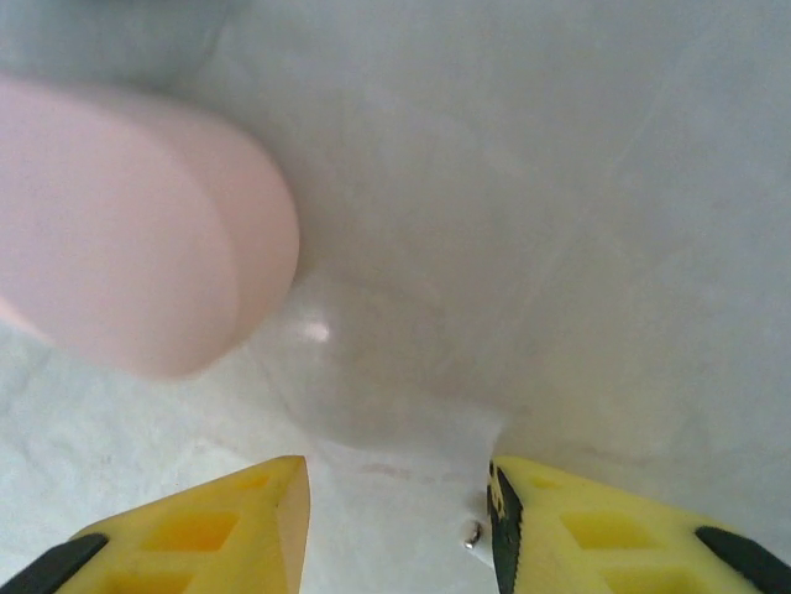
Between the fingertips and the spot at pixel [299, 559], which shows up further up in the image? the fingertips
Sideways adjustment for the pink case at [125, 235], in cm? 3.8 to the left
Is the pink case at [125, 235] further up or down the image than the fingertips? up
